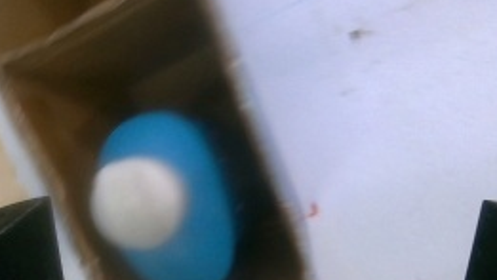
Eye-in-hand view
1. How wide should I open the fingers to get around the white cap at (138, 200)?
about 3.3cm
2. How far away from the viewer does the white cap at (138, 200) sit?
about 14.3cm
